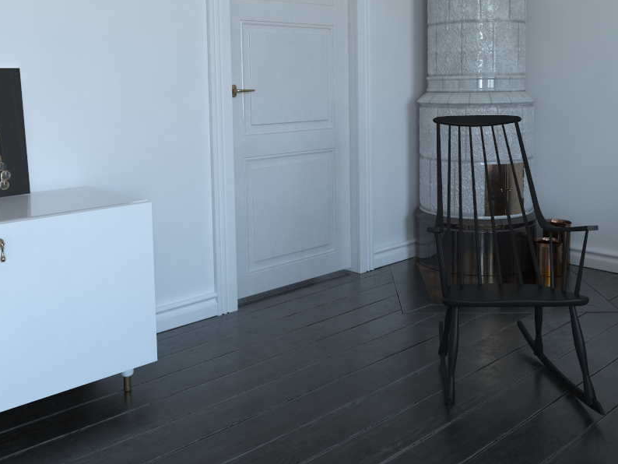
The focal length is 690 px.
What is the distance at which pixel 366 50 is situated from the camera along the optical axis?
399cm

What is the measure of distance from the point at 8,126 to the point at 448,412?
77.3 inches

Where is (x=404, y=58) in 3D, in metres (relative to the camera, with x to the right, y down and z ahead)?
(0.61, -1.10, 4.27)

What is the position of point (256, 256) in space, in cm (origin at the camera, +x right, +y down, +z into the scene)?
(-28, 13, 376)

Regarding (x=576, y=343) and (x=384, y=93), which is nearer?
(x=576, y=343)

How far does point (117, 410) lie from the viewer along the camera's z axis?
2.58 metres

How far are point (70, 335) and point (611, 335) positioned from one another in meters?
2.31

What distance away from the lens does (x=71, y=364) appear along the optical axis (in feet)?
8.10

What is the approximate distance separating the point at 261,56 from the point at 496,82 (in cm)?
142

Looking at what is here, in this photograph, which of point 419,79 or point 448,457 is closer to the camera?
point 448,457

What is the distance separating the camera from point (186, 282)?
3411mm

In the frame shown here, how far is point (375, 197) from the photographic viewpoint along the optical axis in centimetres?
427

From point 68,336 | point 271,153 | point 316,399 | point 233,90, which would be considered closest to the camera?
point 68,336

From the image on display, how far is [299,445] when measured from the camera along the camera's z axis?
2.32 metres

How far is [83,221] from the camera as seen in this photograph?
240 cm

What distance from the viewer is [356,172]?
4.11 m

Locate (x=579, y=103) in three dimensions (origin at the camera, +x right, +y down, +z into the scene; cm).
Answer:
(166, -78, 411)

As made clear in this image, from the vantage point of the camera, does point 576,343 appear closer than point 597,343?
Yes

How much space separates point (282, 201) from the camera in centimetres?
382

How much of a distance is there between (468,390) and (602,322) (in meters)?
1.05

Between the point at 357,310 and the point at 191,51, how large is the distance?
1.54 meters

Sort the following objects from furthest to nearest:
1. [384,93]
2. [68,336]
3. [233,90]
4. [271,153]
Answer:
[384,93] → [271,153] → [233,90] → [68,336]

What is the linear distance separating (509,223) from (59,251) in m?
1.78
